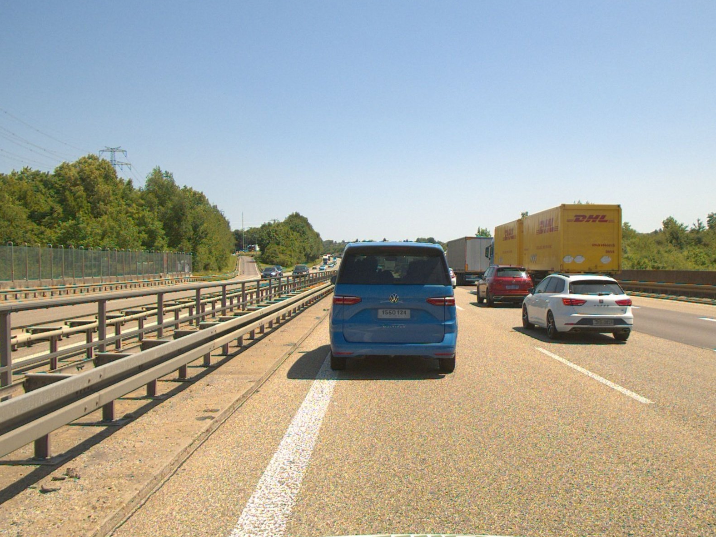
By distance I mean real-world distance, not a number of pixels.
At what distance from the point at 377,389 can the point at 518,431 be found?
2804 millimetres

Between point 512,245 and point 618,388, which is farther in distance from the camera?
point 512,245

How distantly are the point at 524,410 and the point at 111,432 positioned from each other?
4217 mm

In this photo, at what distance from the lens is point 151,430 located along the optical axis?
21.2 ft

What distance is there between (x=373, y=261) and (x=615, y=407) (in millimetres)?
4720

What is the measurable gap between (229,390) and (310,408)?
119 cm

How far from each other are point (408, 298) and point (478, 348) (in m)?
4.23

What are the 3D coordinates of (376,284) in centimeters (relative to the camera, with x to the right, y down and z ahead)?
(26, 21, 1025)

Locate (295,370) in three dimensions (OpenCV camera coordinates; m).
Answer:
(-0.91, 1.44, 10.90)

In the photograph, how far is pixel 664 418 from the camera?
7528 mm

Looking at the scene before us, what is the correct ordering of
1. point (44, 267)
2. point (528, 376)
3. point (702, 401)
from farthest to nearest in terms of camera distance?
point (44, 267)
point (528, 376)
point (702, 401)

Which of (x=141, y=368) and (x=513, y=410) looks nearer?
(x=141, y=368)

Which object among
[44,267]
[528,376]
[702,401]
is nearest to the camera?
[702,401]

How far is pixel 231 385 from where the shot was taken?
356 inches

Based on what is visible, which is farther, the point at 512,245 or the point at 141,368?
the point at 512,245

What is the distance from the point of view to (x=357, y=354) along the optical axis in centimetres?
1025

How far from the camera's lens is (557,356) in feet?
42.2

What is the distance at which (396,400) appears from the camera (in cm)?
857

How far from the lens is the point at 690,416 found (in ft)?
25.1

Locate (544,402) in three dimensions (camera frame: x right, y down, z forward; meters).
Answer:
(2.13, 1.47, 8.34)

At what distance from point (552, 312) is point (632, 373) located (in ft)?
18.4

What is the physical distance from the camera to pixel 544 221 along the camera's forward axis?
3283cm

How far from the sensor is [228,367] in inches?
424
